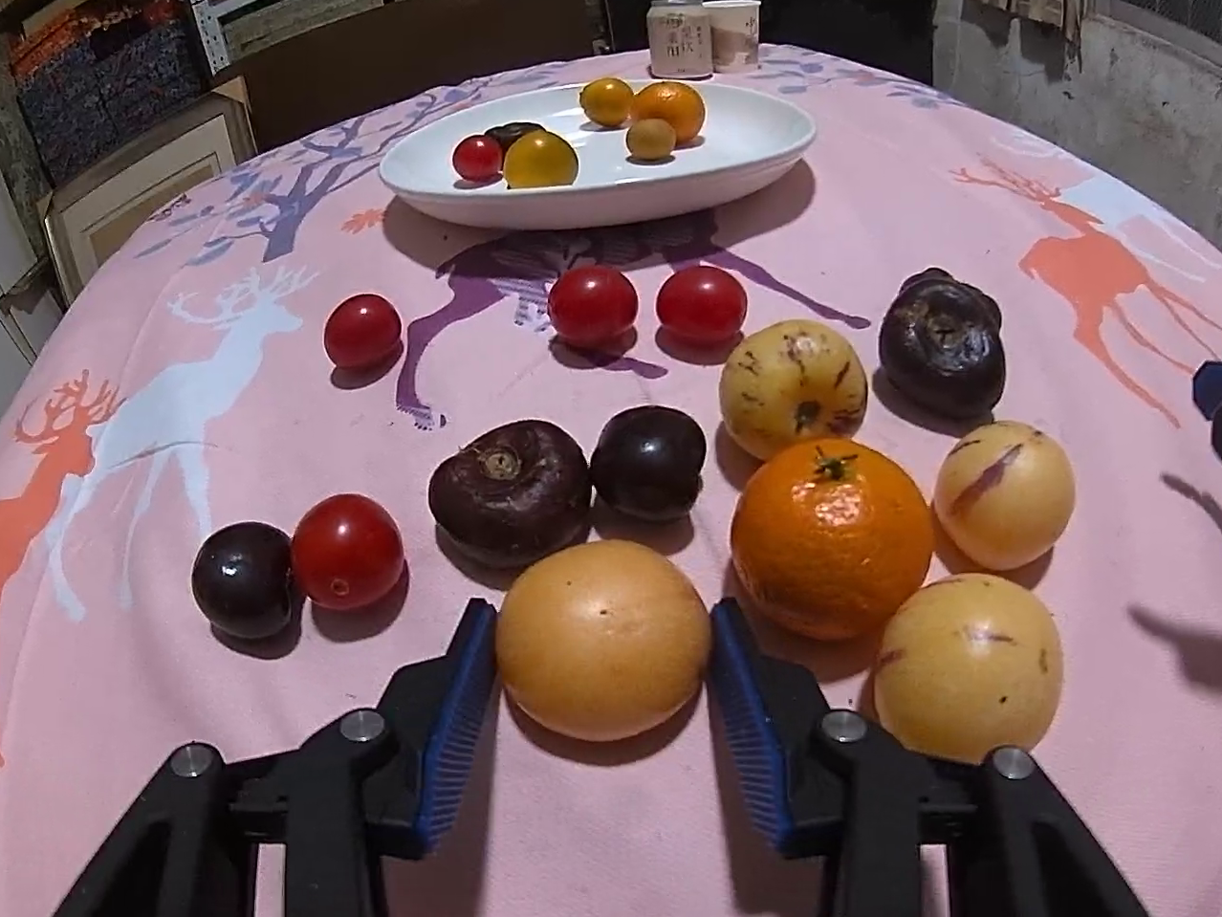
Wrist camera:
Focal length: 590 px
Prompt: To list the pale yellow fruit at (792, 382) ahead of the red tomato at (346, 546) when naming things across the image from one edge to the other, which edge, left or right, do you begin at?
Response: Right

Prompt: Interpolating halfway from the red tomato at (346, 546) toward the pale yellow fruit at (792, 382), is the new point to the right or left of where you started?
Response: Right

